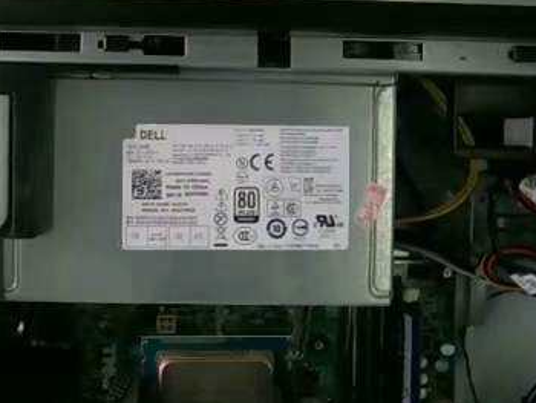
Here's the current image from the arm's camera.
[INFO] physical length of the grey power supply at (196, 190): 11.5 centimeters.
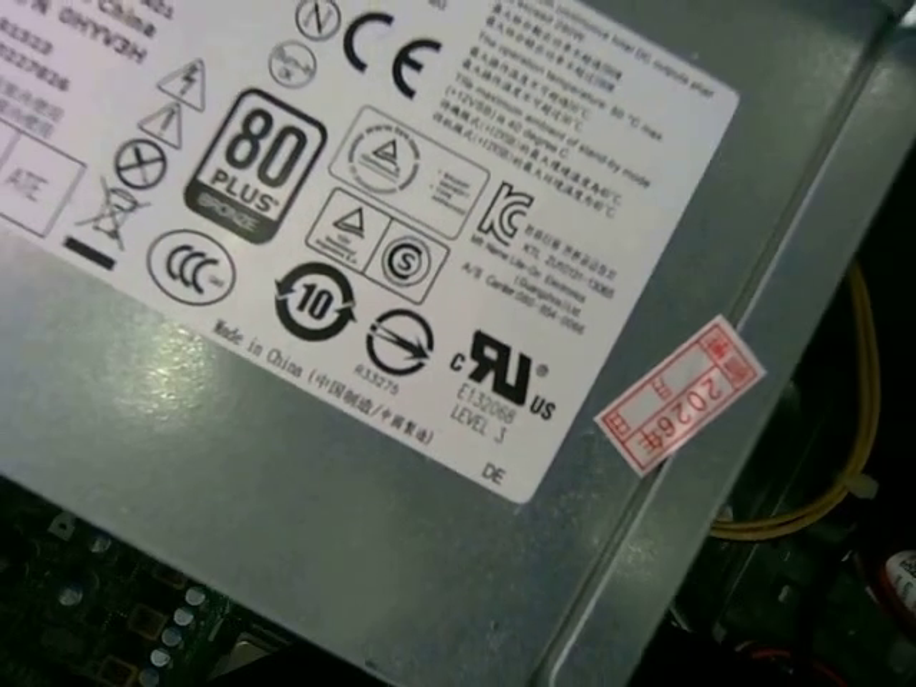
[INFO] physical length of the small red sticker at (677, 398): 1.5 centimeters.
